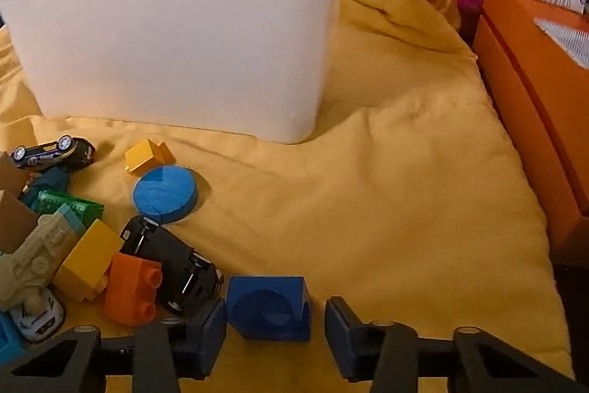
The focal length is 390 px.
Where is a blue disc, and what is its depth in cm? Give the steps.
Location: (166, 191)
Edges: (135, 206), (195, 183)
Apparent size = √((195 − 135)² + (206 − 183)²) = 64 px
Actual size ≈ 3.8 cm
Depth = focal length × actual size ÷ apparent size = 390 × 3.8 ÷ 64 = 23.2 cm
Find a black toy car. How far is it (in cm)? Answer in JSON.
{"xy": [75, 153], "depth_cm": 22.9}
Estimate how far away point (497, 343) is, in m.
0.08
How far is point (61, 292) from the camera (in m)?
0.18
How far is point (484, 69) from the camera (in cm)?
36.2
